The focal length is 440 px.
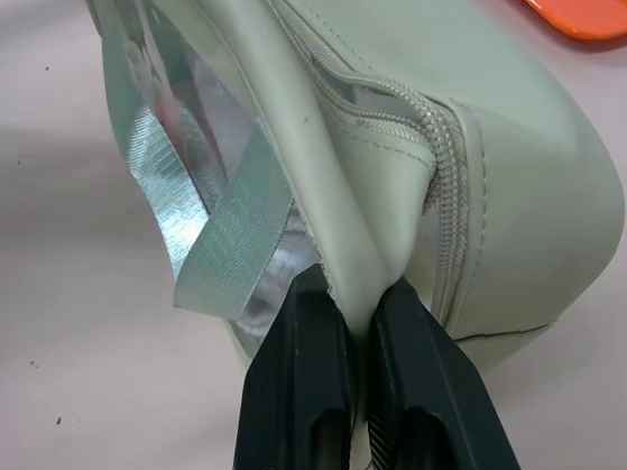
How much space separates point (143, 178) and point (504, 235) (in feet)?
0.556

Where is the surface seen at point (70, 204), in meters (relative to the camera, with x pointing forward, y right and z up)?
(0.255, -0.144, 0.018)

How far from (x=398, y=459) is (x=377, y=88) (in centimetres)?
6.7

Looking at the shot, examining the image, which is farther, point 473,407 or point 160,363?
point 160,363

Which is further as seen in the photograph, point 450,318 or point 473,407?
point 450,318

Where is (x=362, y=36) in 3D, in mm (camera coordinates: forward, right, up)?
(107, 12, 48)

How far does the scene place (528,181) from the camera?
90mm

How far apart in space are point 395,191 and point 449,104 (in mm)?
19

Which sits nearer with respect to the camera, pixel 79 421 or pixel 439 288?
pixel 439 288

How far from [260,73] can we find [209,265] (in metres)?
0.072

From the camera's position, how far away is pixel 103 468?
184mm

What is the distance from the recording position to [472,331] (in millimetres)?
110

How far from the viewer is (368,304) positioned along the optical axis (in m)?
0.073

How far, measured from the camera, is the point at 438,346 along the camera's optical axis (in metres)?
0.067

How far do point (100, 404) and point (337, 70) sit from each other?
18.3 cm

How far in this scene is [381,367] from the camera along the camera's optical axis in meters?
0.066

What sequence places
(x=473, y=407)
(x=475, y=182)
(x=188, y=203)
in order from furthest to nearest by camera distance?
(x=188, y=203) → (x=475, y=182) → (x=473, y=407)

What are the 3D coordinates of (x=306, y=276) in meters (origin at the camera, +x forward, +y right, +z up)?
(0.080, -0.001, -0.007)

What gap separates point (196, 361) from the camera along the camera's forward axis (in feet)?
0.680

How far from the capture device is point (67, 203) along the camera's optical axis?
0.838ft

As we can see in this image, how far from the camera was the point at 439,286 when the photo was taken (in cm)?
9.3

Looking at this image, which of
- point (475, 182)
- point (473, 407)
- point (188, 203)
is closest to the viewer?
point (473, 407)

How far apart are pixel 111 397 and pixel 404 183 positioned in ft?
0.592
